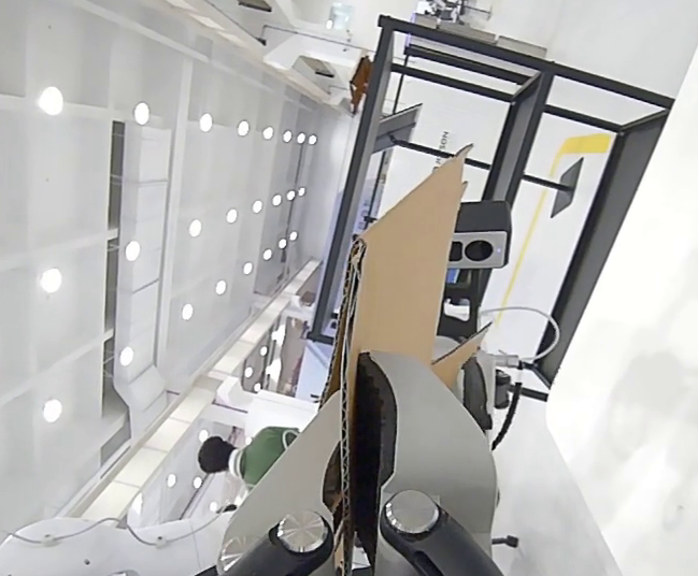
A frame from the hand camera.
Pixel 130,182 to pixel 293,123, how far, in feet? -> 7.6 feet.
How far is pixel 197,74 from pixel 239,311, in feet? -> 8.2 feet.
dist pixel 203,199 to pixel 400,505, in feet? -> 19.5 feet.
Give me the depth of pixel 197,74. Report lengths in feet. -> 17.7 feet.
